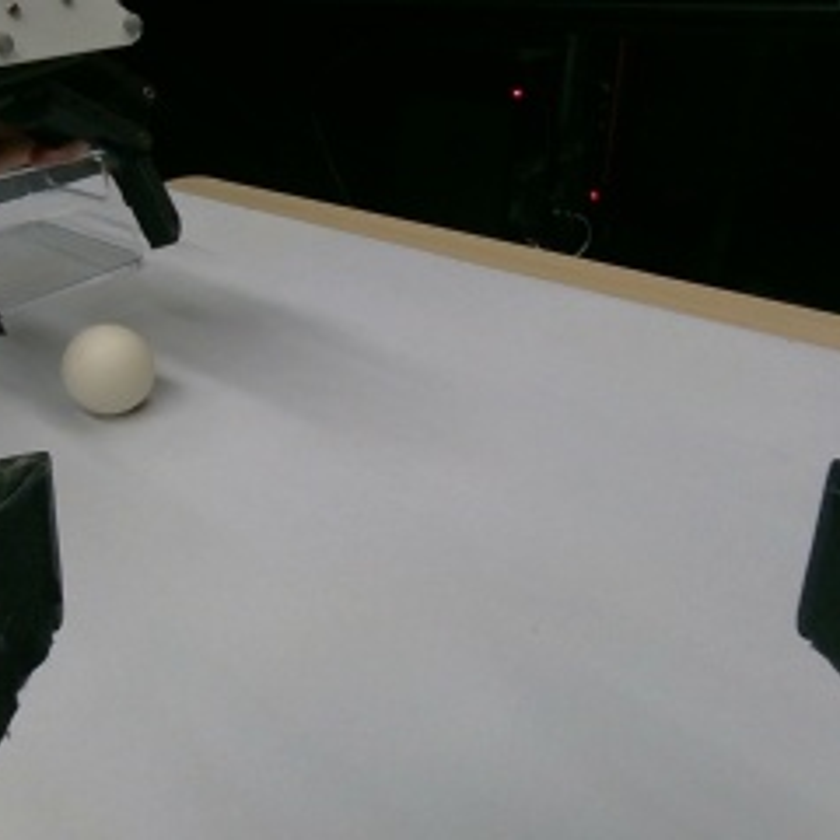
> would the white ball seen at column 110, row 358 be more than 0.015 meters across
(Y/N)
Y
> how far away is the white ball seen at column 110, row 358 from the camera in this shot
Somewhere near 0.326 meters.
